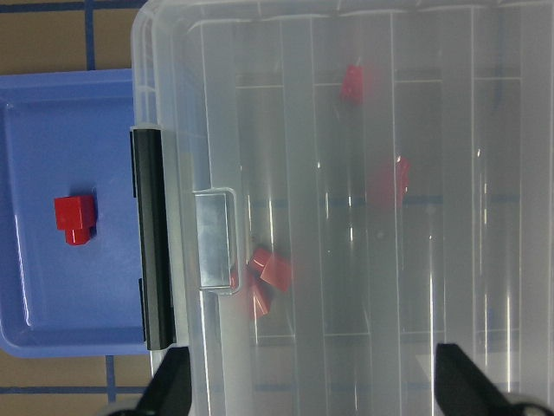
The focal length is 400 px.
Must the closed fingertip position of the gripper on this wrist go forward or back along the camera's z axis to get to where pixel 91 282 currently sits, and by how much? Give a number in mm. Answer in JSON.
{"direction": "forward", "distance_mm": 337}

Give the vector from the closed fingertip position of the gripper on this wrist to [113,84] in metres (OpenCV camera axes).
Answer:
(-0.199, -0.199, 0.292)

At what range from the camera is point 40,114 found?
1.573 feet

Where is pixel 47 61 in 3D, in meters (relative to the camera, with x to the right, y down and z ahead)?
(-0.275, -0.175, 0.474)

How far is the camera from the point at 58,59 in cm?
47.4

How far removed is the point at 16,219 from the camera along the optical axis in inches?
19.38

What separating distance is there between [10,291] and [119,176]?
0.19 m

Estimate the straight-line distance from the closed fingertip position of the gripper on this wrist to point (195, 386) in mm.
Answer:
219

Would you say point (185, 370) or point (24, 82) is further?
point (24, 82)

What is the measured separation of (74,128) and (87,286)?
193 mm

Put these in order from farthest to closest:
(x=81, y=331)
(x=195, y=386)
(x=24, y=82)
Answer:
(x=81, y=331), (x=24, y=82), (x=195, y=386)

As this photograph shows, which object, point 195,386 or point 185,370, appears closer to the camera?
point 185,370

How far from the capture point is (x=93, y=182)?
48.7cm

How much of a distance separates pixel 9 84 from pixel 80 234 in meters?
0.18

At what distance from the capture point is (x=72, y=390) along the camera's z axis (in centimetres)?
51.3

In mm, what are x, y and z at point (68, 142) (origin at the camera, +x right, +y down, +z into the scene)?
(-253, -81, 482)

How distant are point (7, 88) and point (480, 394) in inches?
20.90

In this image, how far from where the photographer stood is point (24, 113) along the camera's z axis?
480mm

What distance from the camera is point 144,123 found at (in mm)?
304

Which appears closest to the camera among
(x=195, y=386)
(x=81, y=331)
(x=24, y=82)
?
(x=195, y=386)

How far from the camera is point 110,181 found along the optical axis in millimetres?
486

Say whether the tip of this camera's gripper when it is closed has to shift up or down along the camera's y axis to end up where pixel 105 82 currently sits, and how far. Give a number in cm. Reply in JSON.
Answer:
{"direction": "up", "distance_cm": 20.0}

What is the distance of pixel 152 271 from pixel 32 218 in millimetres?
277

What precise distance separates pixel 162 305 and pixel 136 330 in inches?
8.47

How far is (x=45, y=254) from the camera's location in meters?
0.50

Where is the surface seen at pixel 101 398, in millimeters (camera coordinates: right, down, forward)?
(-228, 242, 514)
